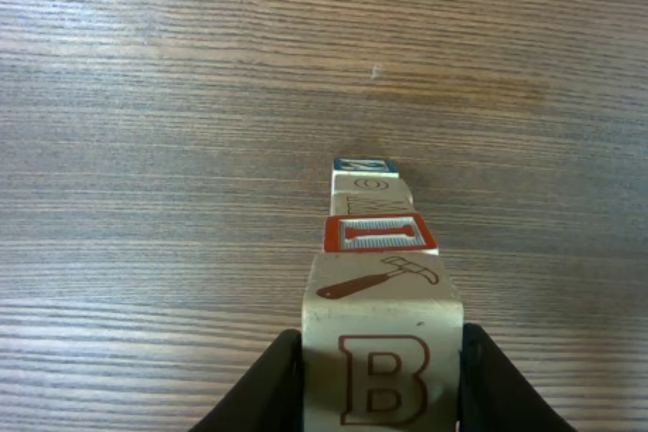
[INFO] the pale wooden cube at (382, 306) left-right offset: Right 0.1 centimeters.
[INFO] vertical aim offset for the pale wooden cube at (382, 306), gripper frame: Up 1.4 centimeters.
